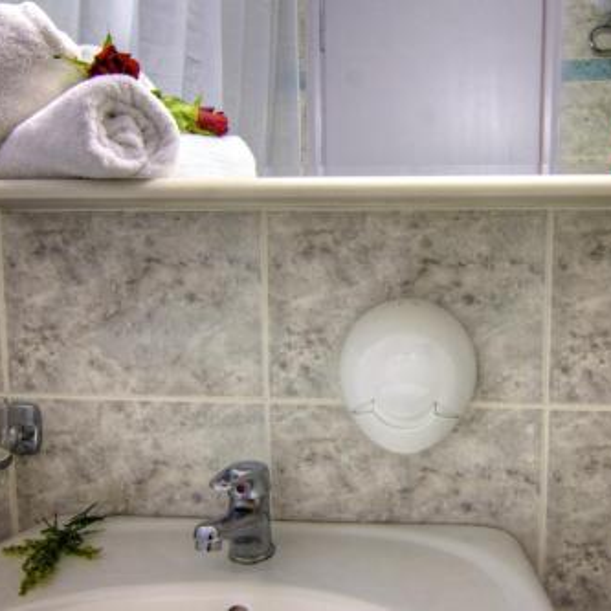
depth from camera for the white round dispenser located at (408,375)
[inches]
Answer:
29.5
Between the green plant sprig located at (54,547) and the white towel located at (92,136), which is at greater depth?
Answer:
green plant sprig
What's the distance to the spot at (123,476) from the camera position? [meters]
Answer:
0.866
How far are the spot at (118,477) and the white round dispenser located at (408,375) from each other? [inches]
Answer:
15.2
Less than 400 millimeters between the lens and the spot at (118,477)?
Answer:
Nope.
